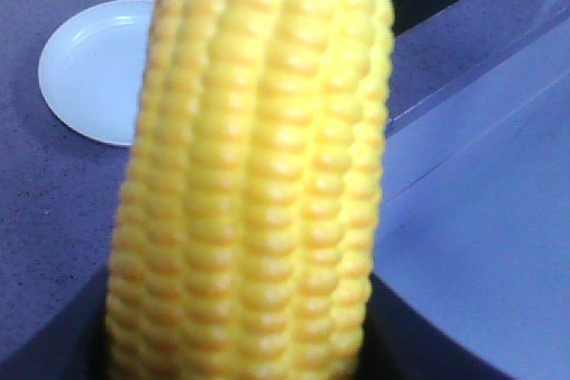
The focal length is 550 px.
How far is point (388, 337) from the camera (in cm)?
9.1
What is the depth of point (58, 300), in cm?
46.1
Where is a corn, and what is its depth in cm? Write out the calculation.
Location: (241, 264)
Endpoints: (127, 171), (379, 191)
Apparent size = √((379 − 127)² + (191 − 171)²) = 253 px
Physical size ≈ 4.5 cm
Depth = focal length × physical size ÷ apparent size = 550 × 4.5 ÷ 253 = 9.8 cm
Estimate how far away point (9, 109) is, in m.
0.564
